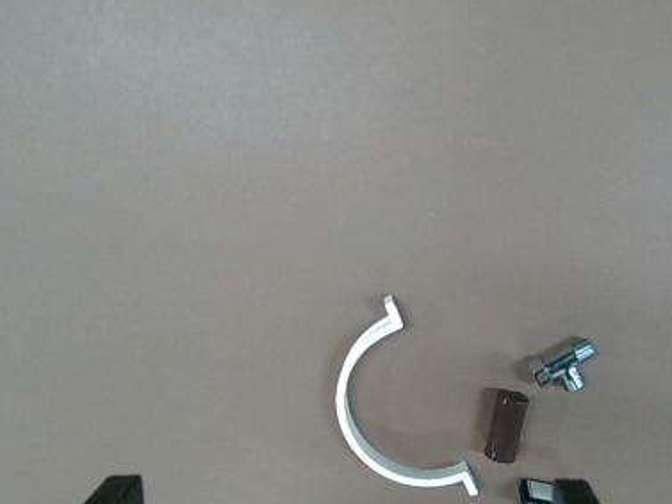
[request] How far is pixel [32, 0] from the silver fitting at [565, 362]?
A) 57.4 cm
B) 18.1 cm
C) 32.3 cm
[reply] A)
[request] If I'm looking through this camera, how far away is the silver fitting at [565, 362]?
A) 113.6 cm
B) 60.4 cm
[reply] B)
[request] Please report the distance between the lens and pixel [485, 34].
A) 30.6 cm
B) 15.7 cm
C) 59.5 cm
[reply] C)
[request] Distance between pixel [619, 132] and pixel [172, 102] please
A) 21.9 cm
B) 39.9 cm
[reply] B)
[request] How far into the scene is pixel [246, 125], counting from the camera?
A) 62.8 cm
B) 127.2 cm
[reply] A)
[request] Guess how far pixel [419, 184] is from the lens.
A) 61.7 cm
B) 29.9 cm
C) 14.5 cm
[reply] A)
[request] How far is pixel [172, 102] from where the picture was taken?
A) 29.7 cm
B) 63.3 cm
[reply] B)
